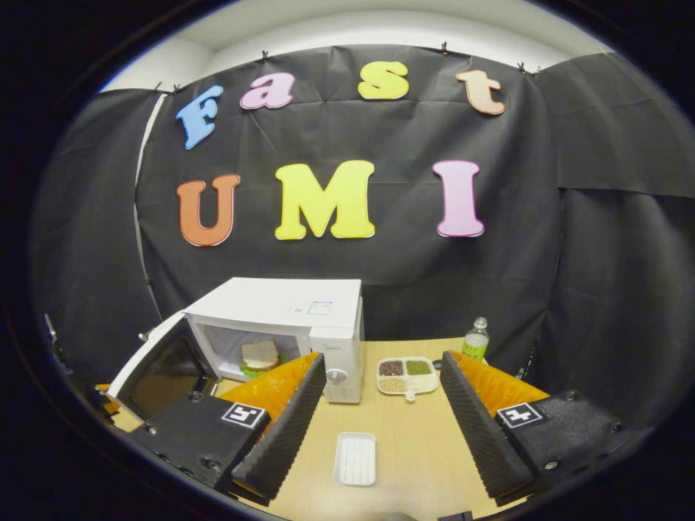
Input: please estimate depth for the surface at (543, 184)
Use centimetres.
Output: That's 62.5 cm.
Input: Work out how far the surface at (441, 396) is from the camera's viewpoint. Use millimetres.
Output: It's roughly 435 mm from the lens.
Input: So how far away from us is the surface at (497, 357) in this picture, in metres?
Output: The camera is 0.802 m from the surface at (497, 357).
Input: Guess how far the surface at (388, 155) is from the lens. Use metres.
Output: Close to 0.740 m.
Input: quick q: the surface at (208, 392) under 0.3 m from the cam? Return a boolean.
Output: False
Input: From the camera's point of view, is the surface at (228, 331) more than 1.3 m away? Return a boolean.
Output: False
